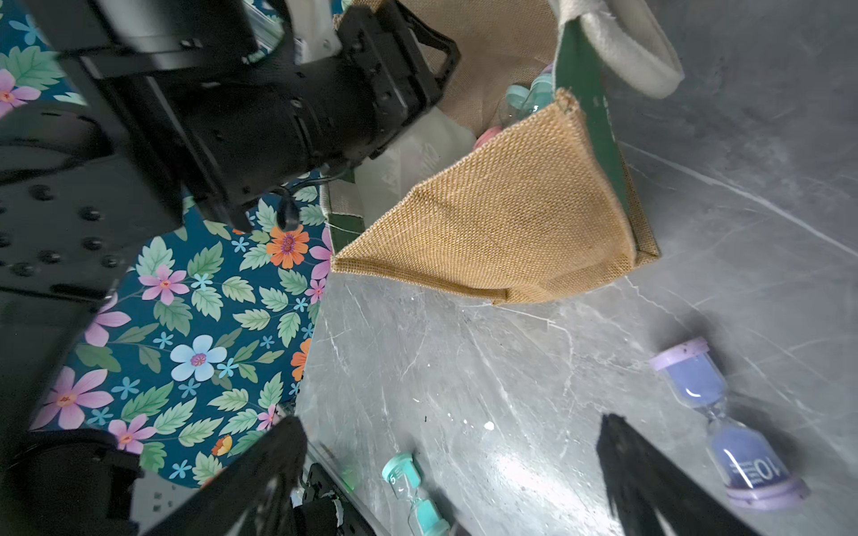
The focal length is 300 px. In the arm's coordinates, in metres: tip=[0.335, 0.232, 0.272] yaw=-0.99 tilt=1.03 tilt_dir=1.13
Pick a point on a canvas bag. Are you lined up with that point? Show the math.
Canvas bag: at (523, 226)
Spot straight below the gripper: (626, 401)
Offset right in the picture ≈ -0.010 m
Offset up in the picture ≈ 0.108 m
Picture right, in the arm's axes = (cos(yaw), sin(yaw)) = (cos(-0.99), sin(-0.99)) = (0.549, -0.836)
Picture up, in the arm's axes = (-sin(yaw), cos(yaw)) = (0.836, 0.549)
Move = offset right × picture right + offset up × picture up = -0.010 × (0.549, -0.836) + 0.108 × (0.836, 0.549) = (0.085, 0.068) m
Target = tip + move = (0.335, 0.232) + (0.085, 0.068) = (0.420, 0.300) m
Length of the move = √(0.085² + 0.068²) = 0.109 m
Lined up (within 0.02 m)? 0.109 ≥ 0.02, so no
